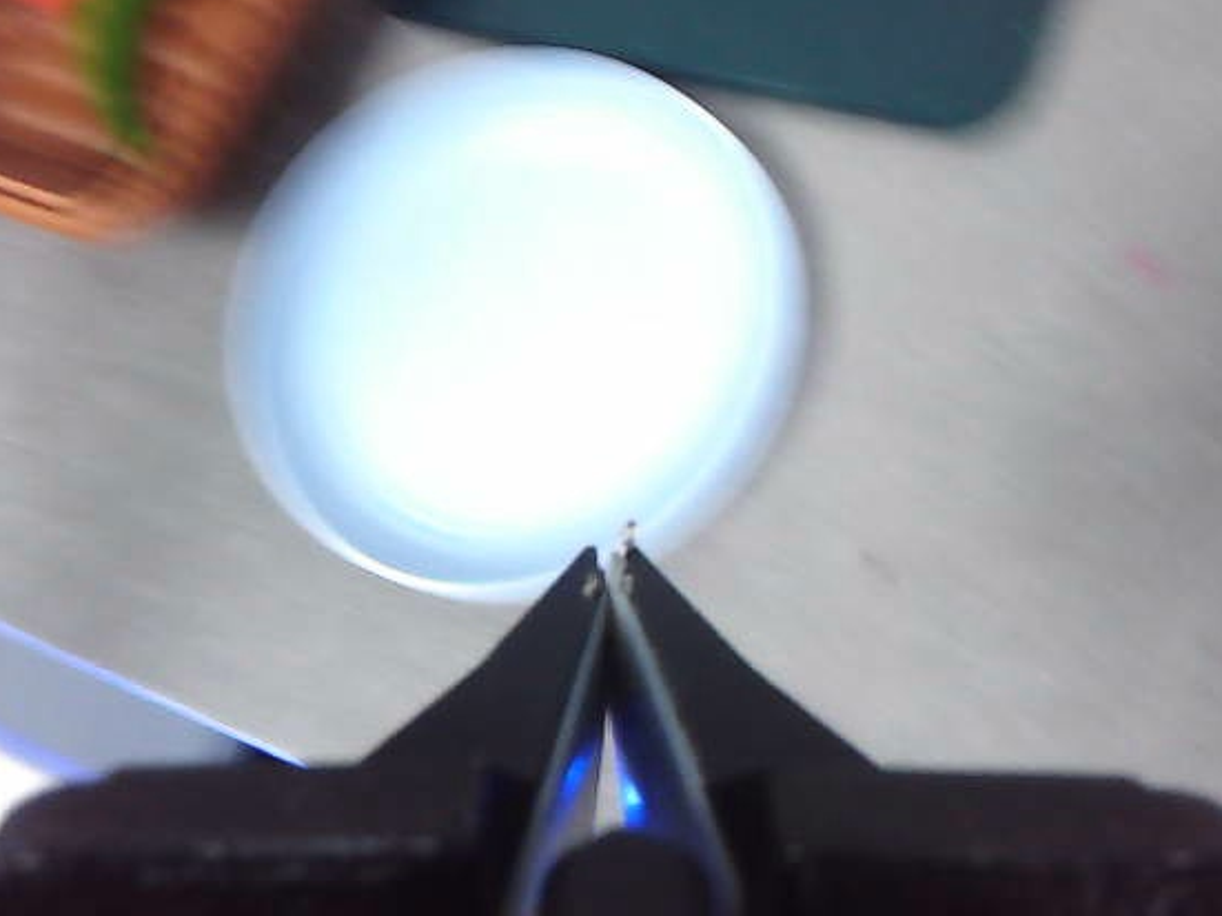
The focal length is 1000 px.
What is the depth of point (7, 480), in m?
0.402
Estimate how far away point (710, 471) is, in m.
0.344
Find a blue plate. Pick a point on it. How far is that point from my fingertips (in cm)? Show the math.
Where the fingertips would meet: at (617, 620), depth: about 12.3 cm
Blue plate: at (513, 307), depth: about 37.5 cm
Forward = object depth - fingertip depth = 37.5 - 12.3 = 25.2 cm
Right of the fingertips: about -3.7 cm
Down from the fingertips: about -5.7 cm
Total distance = sqrt(forward^2 + right^2 + down^2) = sqrt(25.2^2 + (-3.7)^2 + (-5.7)^2) = 26.1 cm
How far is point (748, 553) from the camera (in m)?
0.335
